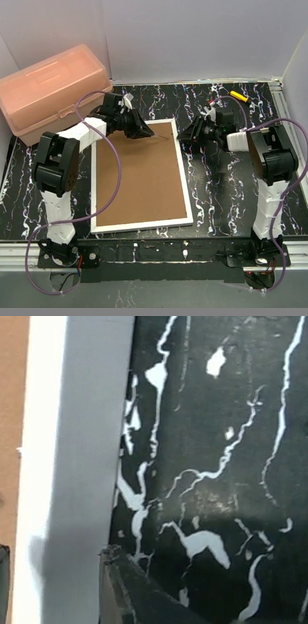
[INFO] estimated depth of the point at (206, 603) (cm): 13.6
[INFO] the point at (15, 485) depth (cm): 17.6
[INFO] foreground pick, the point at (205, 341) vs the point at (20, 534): point at (205, 341)
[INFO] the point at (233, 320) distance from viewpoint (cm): 12.6
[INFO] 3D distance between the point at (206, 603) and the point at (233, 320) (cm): 7.4
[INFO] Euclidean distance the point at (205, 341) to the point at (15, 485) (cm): 8.7
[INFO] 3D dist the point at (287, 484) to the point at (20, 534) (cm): 8.6
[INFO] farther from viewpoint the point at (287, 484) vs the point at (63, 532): point at (63, 532)
